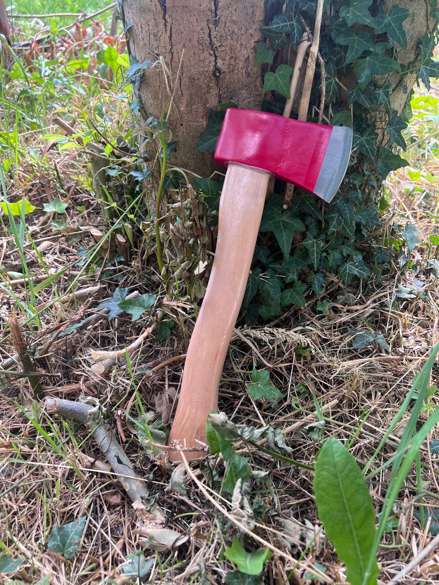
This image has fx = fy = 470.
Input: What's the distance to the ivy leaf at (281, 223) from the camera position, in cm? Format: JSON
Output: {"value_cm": 55.9}
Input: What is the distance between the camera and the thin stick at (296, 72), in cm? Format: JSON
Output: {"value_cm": 50.2}
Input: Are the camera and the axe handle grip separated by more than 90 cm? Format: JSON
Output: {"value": false}
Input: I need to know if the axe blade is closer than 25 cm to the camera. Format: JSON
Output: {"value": false}
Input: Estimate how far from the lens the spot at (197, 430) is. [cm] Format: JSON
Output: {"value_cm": 48.1}
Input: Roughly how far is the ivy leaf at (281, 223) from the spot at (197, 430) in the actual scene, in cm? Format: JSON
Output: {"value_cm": 25.6}
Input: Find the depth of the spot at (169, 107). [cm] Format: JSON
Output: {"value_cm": 52.9}
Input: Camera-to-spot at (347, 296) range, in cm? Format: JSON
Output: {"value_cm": 60.4}
